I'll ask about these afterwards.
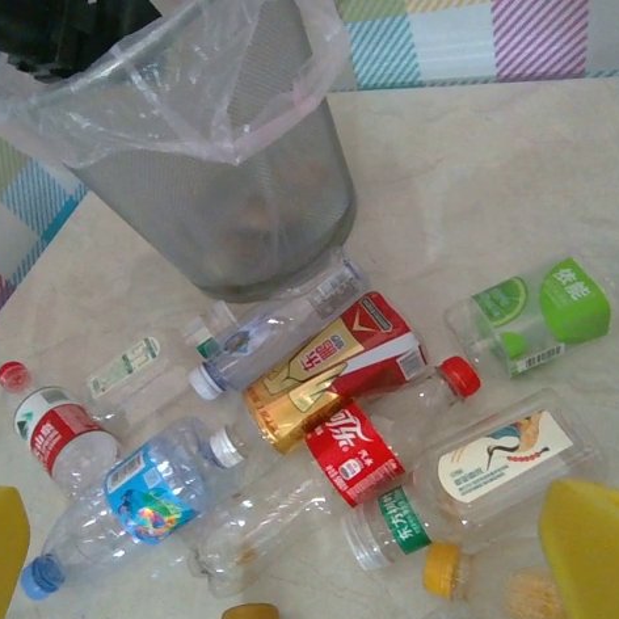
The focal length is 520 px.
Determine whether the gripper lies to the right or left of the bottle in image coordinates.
Right.
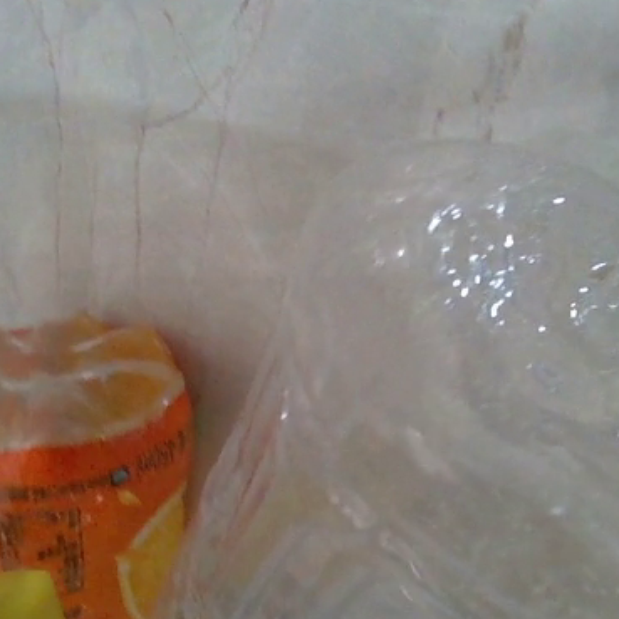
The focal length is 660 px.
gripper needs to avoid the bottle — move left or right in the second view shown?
Left.
